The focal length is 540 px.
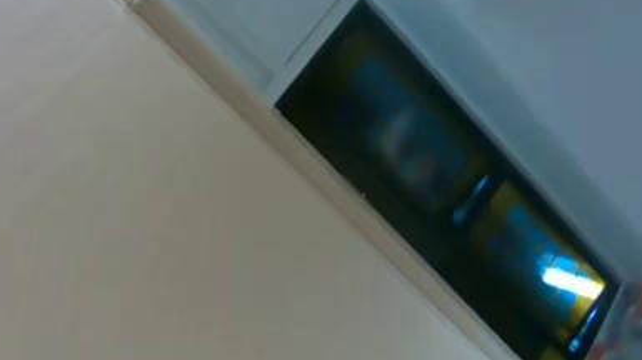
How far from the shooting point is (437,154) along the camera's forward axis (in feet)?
8.93

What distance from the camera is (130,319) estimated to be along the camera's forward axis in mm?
518

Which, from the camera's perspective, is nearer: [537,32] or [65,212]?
[65,212]

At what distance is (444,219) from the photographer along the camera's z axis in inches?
107.29

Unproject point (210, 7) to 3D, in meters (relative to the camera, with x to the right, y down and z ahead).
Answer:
(-0.407, -0.636, 2.035)

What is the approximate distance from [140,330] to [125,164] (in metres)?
0.16

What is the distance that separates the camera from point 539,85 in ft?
7.90

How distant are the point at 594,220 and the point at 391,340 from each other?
255.1 centimetres

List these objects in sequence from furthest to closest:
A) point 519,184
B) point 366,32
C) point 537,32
point 519,184 > point 366,32 > point 537,32

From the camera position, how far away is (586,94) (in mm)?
2294

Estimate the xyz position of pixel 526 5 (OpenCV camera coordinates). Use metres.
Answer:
(0.804, -0.681, 2.149)

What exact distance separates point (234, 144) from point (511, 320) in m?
2.70

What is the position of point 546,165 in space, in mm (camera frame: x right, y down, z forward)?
(1145, -70, 2749)

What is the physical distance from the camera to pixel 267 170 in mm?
599

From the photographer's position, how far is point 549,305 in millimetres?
3035

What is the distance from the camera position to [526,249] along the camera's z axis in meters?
2.98

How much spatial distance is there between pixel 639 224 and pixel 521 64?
105.3 centimetres

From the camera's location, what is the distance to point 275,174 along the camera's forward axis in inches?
23.78

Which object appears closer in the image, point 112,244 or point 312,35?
point 112,244

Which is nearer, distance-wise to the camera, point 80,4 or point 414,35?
point 80,4

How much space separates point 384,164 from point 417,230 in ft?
1.23

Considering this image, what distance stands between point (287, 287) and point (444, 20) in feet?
6.79

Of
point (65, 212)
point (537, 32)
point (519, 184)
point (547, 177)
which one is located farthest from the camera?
point (519, 184)
